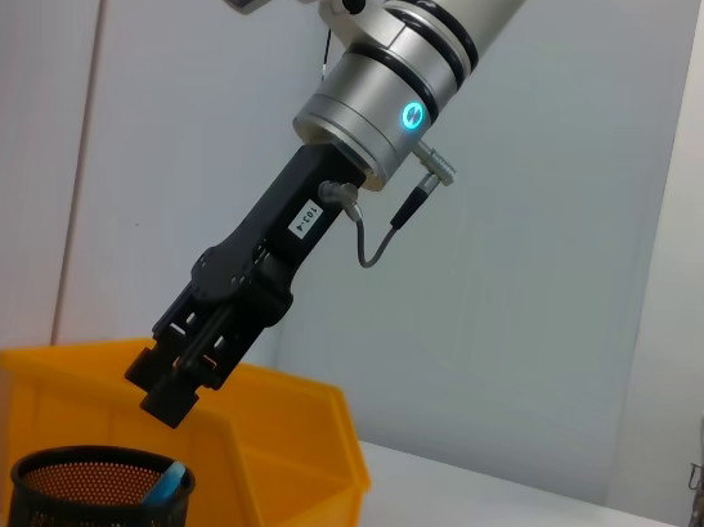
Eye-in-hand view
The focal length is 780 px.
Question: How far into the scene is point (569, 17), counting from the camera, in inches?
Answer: 33 inches

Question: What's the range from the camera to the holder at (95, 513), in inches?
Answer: 13 inches

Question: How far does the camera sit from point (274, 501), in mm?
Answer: 556 millimetres

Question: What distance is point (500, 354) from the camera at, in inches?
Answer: 33 inches

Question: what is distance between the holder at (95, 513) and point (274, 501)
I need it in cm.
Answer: 24 centimetres

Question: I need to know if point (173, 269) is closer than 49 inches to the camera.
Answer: yes

